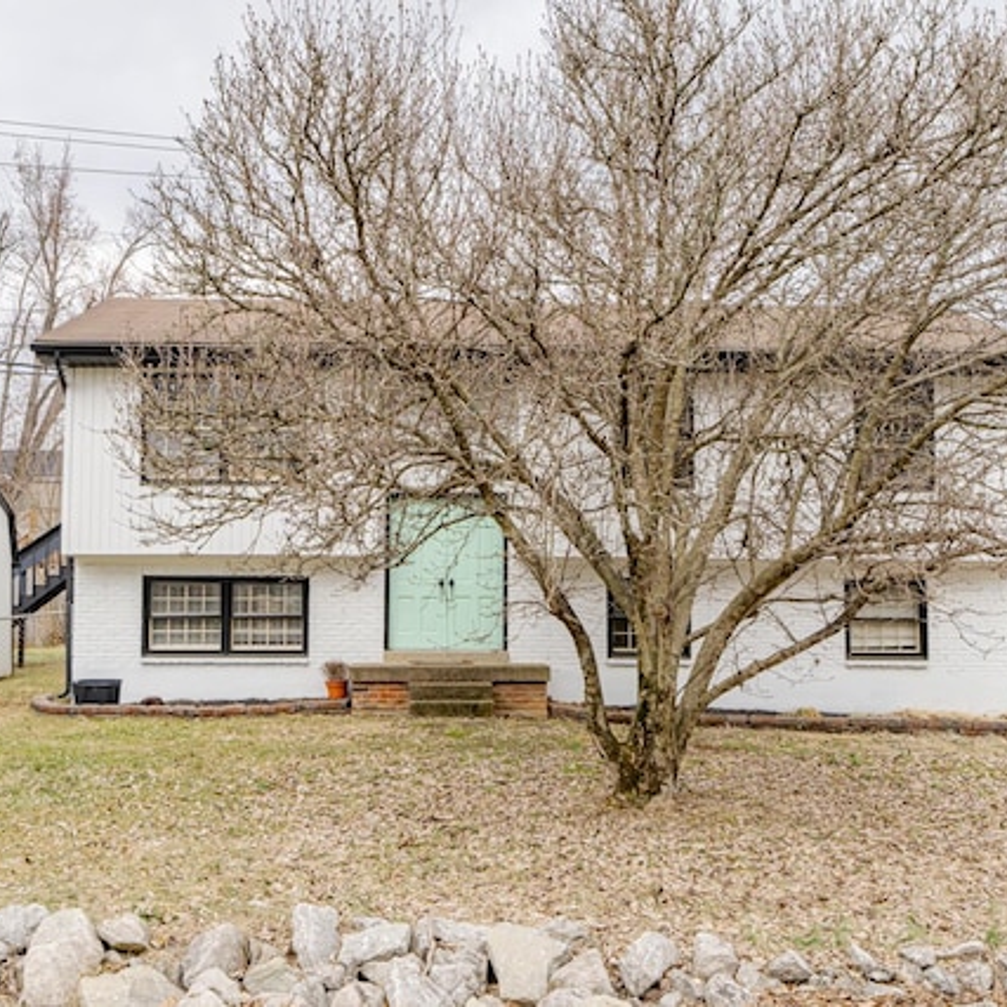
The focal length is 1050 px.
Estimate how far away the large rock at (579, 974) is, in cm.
519.1
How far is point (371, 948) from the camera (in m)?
5.379
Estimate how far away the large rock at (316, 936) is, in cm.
548.0
